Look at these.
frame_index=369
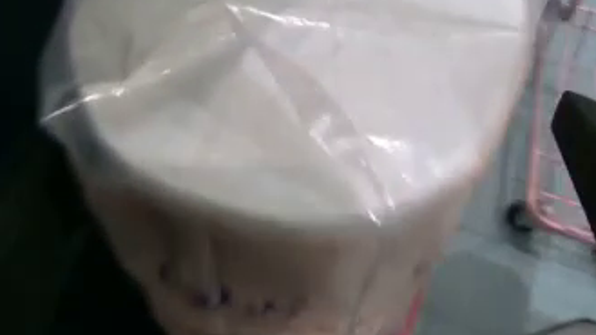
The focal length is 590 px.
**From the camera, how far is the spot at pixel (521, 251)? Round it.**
Around 1.4 m

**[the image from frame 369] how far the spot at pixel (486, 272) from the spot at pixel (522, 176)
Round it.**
Around 0.3 m

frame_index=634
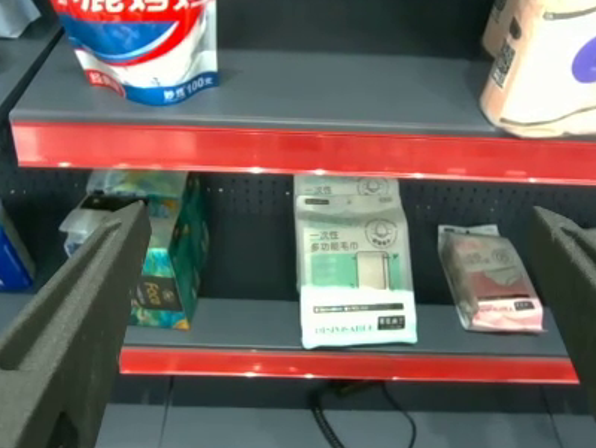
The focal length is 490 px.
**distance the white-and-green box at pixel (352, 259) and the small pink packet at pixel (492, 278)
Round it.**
Around 0.2 m

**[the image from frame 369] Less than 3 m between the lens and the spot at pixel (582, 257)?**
Yep

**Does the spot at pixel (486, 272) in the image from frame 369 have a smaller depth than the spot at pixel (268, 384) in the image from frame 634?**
Nope

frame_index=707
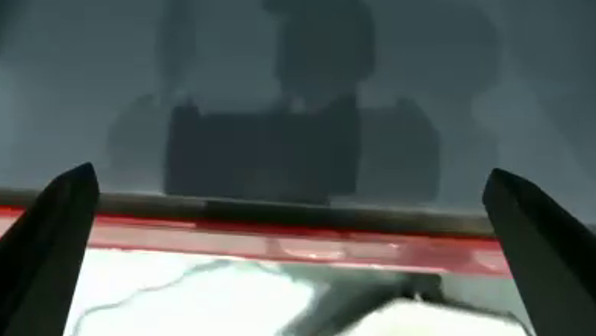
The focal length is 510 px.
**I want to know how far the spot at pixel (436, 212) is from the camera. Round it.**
Around 0.2 m

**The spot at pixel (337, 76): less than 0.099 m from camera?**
Nope

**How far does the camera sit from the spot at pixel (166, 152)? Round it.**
Around 0.2 m

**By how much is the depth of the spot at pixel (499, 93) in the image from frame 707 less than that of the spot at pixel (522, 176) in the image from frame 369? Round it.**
1.3 m

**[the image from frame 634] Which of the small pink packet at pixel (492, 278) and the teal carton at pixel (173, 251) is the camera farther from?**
The small pink packet

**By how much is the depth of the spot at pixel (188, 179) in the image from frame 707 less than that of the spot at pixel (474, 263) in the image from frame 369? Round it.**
1.2 m

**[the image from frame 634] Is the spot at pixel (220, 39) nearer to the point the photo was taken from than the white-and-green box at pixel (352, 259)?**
Yep

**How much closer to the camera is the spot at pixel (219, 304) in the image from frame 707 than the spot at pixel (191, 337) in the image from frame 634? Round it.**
0.5 m

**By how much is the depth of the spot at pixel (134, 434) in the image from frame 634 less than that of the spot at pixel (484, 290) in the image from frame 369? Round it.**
0.4 m

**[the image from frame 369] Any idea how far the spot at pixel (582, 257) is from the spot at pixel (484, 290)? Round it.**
Around 0.3 m

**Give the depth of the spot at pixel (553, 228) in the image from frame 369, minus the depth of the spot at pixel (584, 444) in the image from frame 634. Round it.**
0.4 m

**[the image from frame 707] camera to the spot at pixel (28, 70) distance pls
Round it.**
Around 0.2 m

